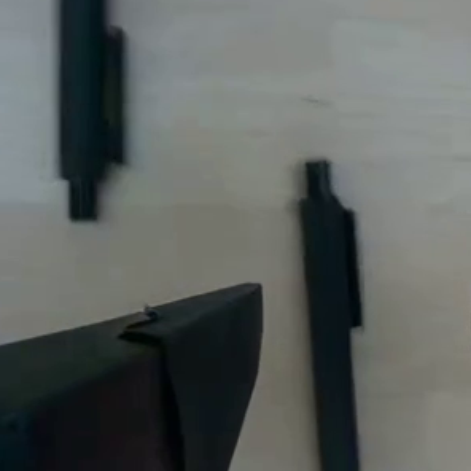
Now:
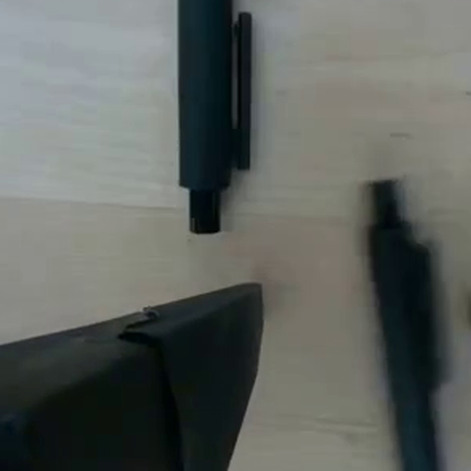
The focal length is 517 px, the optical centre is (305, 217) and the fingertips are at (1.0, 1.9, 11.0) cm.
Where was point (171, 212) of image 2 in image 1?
[42, 206]
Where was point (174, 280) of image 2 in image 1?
[49, 269]
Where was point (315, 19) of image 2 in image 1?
[176, 38]
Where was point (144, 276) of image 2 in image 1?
[16, 266]
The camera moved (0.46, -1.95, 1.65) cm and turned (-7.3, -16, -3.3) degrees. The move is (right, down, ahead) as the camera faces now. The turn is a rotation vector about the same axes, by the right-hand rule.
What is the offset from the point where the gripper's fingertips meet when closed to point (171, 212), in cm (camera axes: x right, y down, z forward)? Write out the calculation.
Same point in image 1: (42, 206)
Lens distortion: small
With the camera's turn undone = (42, 206) rotated by (7.3, 16, 3.3) degrees = (206, 133)
Disparity in y = 133 - 212 = -79 px
Pixels from centre = 133 - 217 = -84 px
Depth = (focal length × move down - pixels from centre × move ahead) / disparity = (517 × (-1.95) - (-84) × 1.65) / (-79) = (-1008.15 - (-138.6)) / (-79) = -869.55 / (-79) = 11.0 cm
Right of the camera = (x - centre x) × depth / focal length = (171 - 305) × 11.0 / 517 = -2.9 cm
Down from the camera = (y - centre y) × depth / focal length = (212 - 217) × 11.0 / 517 = -0.1 cm
Offset = (right, down, depth) - fingertips = (-2.9, -0.1, 11.0) - (1.0, 1.9, 11.0) = (-3.9, -2.0, 0.0) cm
Is that point where the fingertips would close? no
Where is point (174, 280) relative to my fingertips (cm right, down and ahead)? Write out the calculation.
Same point in image 1: (49, 269)
Lens distortion: small
With the camera's turn undone = (49, 269) rotated by (7.3, 16, 3.3) degrees = (211, 191)
Disparity in y = 191 - 280 = -89 px
Pixels from centre = 191 - 217 = -26 px
Depth = (focal length × move down - pixels from centre × move ahead) / disparity = (517 × (-1.95) - (-26) × 1.65) / (-89) = (-1008.15 - (-42.9)) / (-89) = -965.25 / (-89) = 10.8 cm
Right of the camera = (x - centre x) × depth / focal length = (174 - 305) × 10.8 / 517 = -2.7 cm
Down from the camera = (y - centre y) × depth / focal length = (280 - 217) × 10.8 / 517 = 1.3 cm
Offset = (right, down, depth) - fingertips = (-2.7, 1.3, 10.8) - (1.0, 1.9, 11.0) = (-3.7, -0.6, -0.2) cm
Is that point where the fingertips would close? maybe
